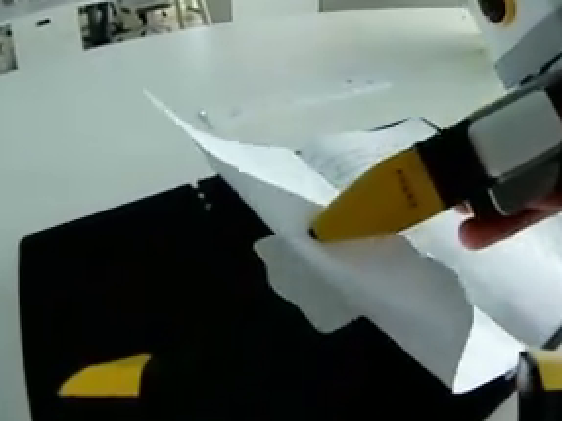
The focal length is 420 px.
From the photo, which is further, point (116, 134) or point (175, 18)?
point (175, 18)

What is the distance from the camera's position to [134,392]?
0.292 feet

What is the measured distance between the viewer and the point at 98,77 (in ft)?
2.314

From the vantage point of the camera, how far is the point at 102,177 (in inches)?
16.50

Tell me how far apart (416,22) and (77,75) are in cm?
91.2

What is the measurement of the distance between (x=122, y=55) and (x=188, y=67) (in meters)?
0.224

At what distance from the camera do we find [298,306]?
0.276 m

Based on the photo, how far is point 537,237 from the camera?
29.7 centimetres

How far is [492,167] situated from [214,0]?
311.7 centimetres

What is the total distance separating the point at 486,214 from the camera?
0.524 feet

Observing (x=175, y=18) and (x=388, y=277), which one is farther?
(x=175, y=18)

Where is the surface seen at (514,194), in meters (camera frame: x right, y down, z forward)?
(0.088, -0.005, 0.139)

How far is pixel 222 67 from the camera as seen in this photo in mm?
704

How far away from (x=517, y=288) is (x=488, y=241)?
0.415ft

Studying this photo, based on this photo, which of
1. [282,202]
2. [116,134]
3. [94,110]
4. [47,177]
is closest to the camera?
[282,202]

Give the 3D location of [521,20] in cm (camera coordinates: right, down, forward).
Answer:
(10.5, -8.4, 14.6)

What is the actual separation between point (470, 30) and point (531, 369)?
3.882 feet

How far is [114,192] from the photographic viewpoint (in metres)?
0.395

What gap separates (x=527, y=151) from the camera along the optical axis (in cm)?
12.3

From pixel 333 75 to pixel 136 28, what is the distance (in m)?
3.976

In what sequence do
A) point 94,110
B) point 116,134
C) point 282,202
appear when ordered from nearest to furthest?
point 282,202, point 116,134, point 94,110

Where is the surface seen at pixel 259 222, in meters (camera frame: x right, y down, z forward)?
(-0.019, 0.010, 0.354)
